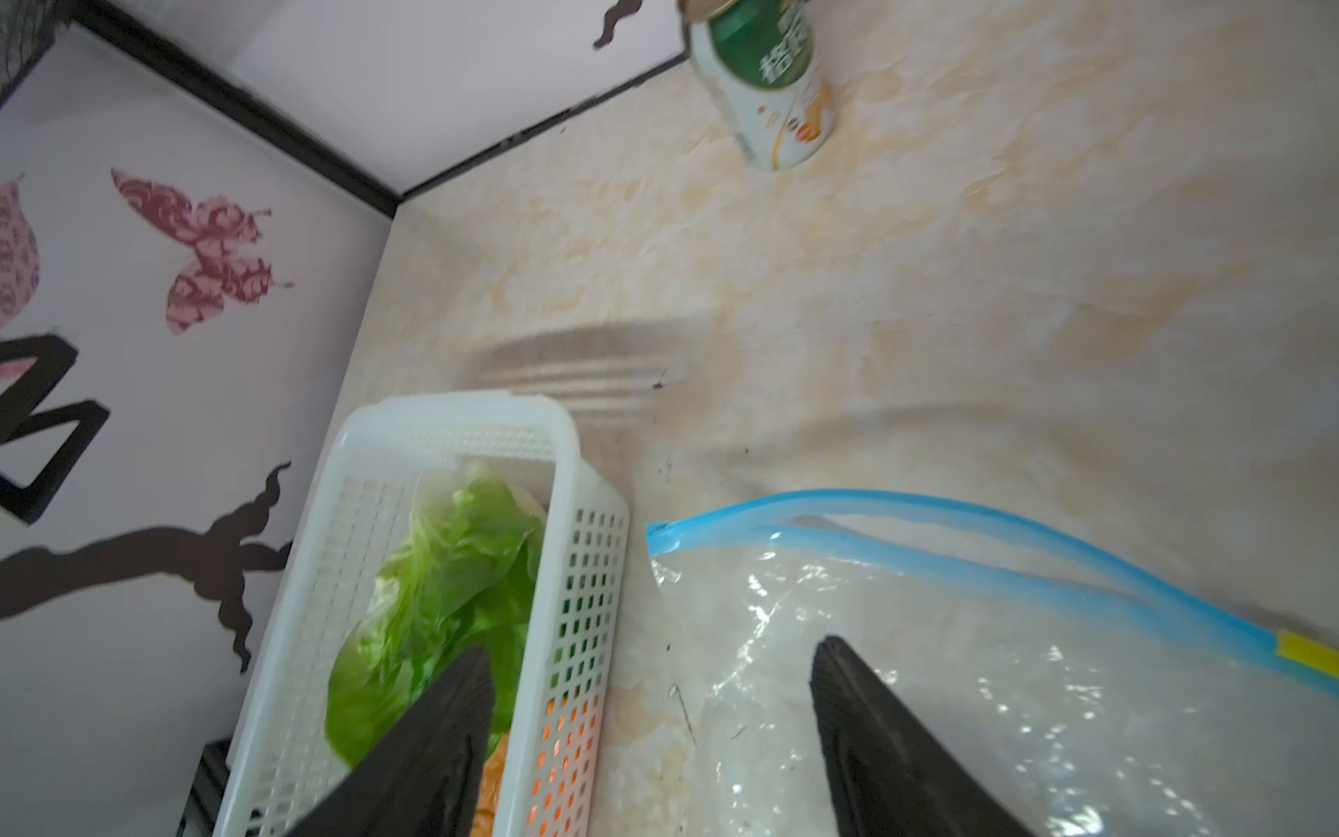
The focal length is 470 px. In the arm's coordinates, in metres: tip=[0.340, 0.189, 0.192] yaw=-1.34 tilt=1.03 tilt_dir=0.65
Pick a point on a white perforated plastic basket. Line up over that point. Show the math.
White perforated plastic basket: at (360, 527)
Where the gripper would land: (850, 641)
Error right in the picture ≈ -0.364 m
Error up in the picture ≈ 0.079 m
Picture right, in the arm's axes = (cos(yaw), sin(yaw)) = (cos(-1.34), sin(-1.34)) = (0.229, -0.973)
Picture up, in the arm's axes = (-sin(yaw), cos(yaw)) = (0.973, 0.229)
Move = error right * picture right + error up * picture up = -0.364 * (0.229, -0.973) + 0.079 * (0.973, 0.229) = (-0.006, 0.372) m
Target = tip + move = (0.340, 0.189) + (-0.006, 0.372) = (0.334, 0.561) m
Length of the move = sqrt((-0.006)^2 + 0.372^2) = 0.372 m
Lined up to begin with (within 0.02 m)? 0.372 >= 0.02, so no
